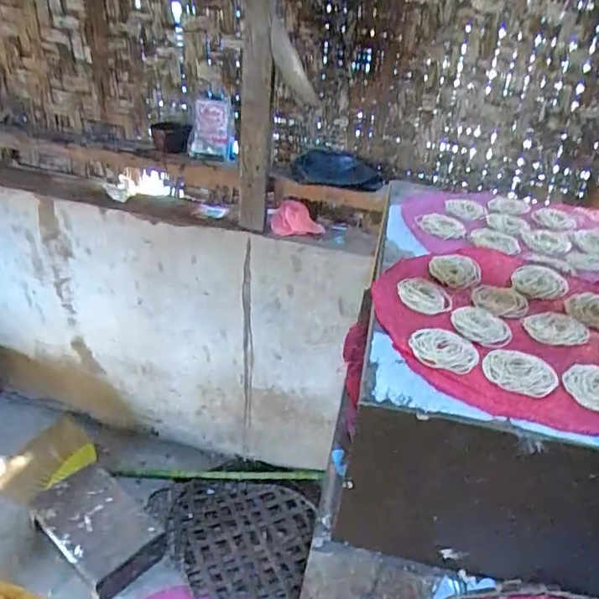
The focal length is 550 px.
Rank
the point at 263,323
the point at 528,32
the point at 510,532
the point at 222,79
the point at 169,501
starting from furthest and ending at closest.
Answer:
1. the point at 169,501
2. the point at 263,323
3. the point at 222,79
4. the point at 528,32
5. the point at 510,532

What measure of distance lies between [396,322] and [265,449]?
111.0cm

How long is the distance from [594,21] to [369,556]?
101.7 centimetres

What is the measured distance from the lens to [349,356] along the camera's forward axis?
1021 mm

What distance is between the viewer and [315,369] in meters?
1.432

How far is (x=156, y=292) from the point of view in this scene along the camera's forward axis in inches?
56.72

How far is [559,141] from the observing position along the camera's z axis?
113.9 cm

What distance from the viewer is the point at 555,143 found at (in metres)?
1.143

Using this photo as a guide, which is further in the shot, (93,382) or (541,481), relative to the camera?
(93,382)

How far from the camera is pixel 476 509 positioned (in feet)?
1.937

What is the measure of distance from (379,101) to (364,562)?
0.911 meters

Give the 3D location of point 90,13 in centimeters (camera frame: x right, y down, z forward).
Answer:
(-45.1, -61.5, 119.3)

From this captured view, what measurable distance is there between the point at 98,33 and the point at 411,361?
1.063 metres

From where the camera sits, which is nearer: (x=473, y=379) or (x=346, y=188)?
(x=473, y=379)

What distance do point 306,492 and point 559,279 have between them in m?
1.052

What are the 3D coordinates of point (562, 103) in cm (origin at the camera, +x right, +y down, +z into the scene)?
(52.4, -39.1, 110.4)

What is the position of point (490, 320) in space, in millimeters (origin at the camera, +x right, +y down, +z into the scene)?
(230, 26, 668)

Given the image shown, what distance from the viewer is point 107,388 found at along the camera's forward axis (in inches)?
65.59

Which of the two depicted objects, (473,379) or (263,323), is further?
(263,323)

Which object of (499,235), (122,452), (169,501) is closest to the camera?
(499,235)

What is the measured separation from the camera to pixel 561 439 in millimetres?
521

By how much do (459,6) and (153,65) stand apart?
2.185 ft

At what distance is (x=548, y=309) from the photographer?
688 millimetres
